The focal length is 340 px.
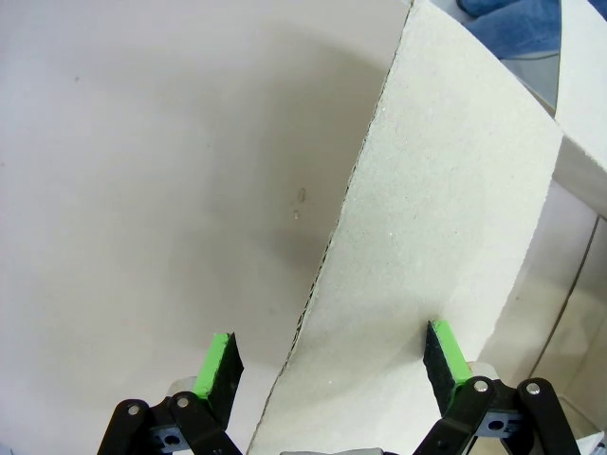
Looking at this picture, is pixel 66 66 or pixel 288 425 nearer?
pixel 288 425

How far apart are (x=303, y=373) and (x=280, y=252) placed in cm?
13.1

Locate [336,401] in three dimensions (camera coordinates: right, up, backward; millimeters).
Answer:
(14, -71, -132)

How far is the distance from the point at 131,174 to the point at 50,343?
6.91 inches

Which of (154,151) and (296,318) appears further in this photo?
(296,318)

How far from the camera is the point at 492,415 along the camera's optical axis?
8.4cm

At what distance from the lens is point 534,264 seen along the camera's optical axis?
288 millimetres

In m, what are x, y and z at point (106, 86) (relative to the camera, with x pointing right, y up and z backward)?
(-0.139, 0.103, -0.201)

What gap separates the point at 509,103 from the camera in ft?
0.391

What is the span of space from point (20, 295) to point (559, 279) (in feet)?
1.737

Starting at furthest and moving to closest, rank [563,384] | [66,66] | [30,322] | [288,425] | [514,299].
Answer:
1. [563,384]
2. [514,299]
3. [30,322]
4. [66,66]
5. [288,425]

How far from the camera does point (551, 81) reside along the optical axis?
0.515 feet

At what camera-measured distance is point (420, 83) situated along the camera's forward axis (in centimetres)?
10.5

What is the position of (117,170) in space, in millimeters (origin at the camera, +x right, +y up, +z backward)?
(-132, 44, -217)

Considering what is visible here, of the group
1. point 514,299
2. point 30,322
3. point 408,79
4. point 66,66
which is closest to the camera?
point 408,79

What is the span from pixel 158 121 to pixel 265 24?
0.328ft

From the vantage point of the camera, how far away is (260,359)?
0.267m

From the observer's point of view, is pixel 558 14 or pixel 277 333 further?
pixel 277 333

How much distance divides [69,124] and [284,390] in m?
0.229

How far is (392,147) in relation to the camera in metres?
0.109

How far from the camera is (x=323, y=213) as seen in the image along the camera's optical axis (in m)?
0.246

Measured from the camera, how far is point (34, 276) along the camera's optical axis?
22.2 centimetres
